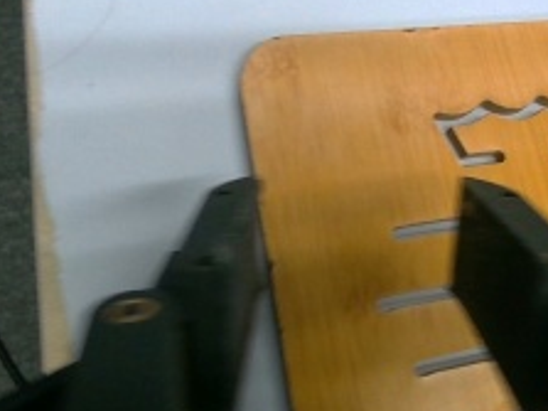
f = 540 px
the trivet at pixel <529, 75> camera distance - 5.6 inches.
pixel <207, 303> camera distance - 3.0 inches.
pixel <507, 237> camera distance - 3.1 inches.
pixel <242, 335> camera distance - 3.2 inches.
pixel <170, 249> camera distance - 4.8 inches.
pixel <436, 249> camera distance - 5.0 inches.
